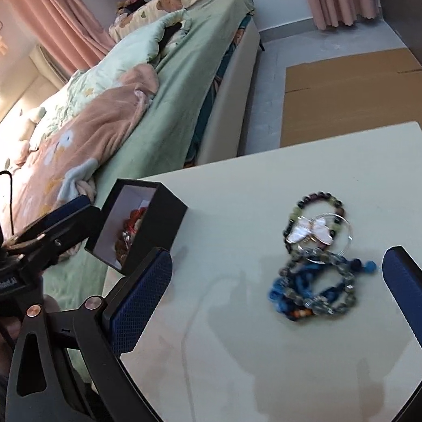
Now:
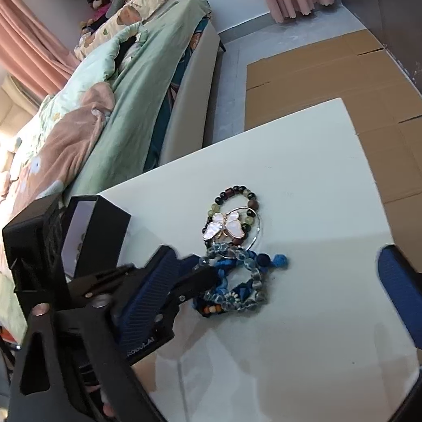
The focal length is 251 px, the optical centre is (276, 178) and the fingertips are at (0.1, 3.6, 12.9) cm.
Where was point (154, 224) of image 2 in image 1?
[217, 219]
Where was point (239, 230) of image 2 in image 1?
[328, 236]
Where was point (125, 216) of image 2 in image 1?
[182, 207]
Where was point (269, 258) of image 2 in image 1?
[361, 263]
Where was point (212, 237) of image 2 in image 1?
[298, 241]
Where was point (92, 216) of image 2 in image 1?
[151, 204]
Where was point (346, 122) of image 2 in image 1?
out of view
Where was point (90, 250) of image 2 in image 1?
[142, 240]
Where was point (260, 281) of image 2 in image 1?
[352, 285]
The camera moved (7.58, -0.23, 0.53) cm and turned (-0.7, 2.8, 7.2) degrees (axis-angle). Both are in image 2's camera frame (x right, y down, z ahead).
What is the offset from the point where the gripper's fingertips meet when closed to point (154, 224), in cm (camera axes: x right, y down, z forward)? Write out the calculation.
Match in image 1: (217, 219)
Lens distortion: too large to triangulate
Depth by eye ≈ 27.6 cm
Right of the camera ≈ -14.8 cm
Down from the camera ≈ 5.6 cm
Offset = (right, down, depth) - fingertips = (-14.8, 5.6, 27.6) - (0.1, 3.6, 12.9) = (-14.9, 2.0, 14.7) cm
Between the fingers? no
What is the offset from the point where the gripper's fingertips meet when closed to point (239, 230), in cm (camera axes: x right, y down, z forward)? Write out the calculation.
Match in image 1: (328, 236)
Lens distortion: small
With the camera's turn undone = (328, 236) rotated by (0.7, -2.8, -7.2) degrees = (322, 226)
Disparity in x = 322 - 239 = 83 px
Pixels from centre = 322 - 276 = 46 px
Depth = (focal length · move right - pixels from centre · move ahead) / disparity = (251 · 7.58 - 46 · 0.53) / 83 = (1902.58 - 24.38) / 83 = 1878.2 / 83 = 22.6 cm
Right of the camera = (x - centre x) · depth / focal length = (239 - 276) · 22.6 / 251 = -3.3 cm
Down from the camera = (y - centre y) · depth / focal length = (230 - 178) · 22.6 / 251 = 4.7 cm
Offset = (right, down, depth) - fingertips = (-3.3, 4.7, 22.6) - (0.1, 3.6, 12.9) = (-3.4, 1.1, 9.7) cm
Between the fingers? no
